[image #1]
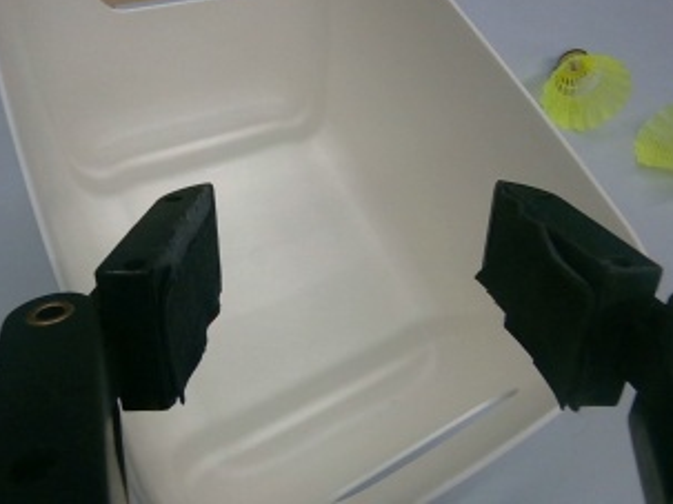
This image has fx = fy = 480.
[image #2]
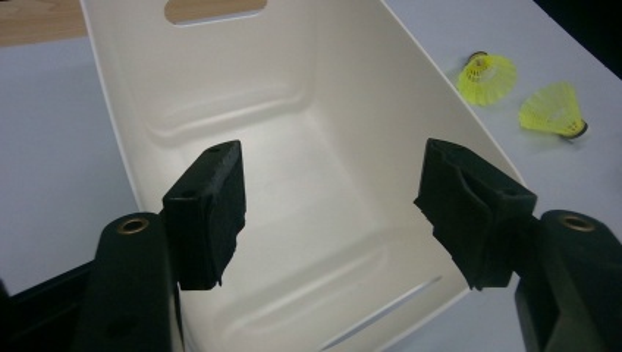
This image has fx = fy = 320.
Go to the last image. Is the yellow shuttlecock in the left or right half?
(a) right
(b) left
(a) right
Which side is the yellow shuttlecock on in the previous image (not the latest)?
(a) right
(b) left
(a) right
